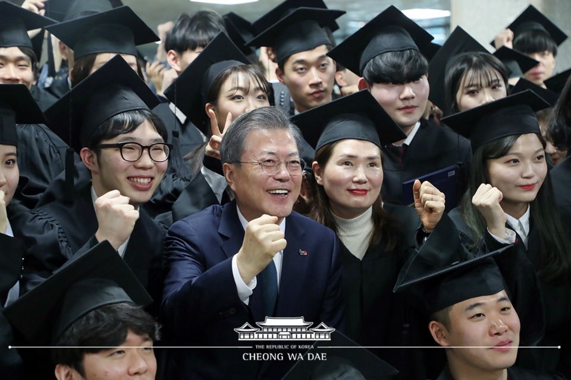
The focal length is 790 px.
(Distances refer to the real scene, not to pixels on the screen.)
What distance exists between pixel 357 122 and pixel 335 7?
1.89m

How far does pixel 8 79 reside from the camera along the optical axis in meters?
3.76

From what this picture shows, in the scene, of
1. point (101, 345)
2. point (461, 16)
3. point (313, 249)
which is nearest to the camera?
point (101, 345)

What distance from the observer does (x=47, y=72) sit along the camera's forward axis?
4711 millimetres

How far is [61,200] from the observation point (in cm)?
316

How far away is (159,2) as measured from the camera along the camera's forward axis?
4.74 m

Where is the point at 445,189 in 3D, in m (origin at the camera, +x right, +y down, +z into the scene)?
(0.71, 0.00, 3.48)

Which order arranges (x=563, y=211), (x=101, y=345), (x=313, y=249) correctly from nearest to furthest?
(x=101, y=345) → (x=313, y=249) → (x=563, y=211)

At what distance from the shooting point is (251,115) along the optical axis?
298cm

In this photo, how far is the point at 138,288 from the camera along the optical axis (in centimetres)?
268

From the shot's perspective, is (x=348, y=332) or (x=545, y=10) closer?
(x=348, y=332)

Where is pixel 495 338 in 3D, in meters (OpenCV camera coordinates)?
(0.75, 0.53, 2.82)

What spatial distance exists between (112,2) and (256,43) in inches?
36.6

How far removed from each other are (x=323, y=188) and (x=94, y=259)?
3.75 feet

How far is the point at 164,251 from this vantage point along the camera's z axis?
3.04 metres

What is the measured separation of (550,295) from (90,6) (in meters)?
2.96

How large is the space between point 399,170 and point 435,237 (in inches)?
33.2

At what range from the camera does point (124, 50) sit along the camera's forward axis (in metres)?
4.02

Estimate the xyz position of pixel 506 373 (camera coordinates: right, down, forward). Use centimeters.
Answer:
(83, 69, 294)

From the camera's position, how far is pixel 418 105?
12.7ft

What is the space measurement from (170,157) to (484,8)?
2376mm

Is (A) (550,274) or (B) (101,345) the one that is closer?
(B) (101,345)

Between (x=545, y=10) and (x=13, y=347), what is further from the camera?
(x=545, y=10)
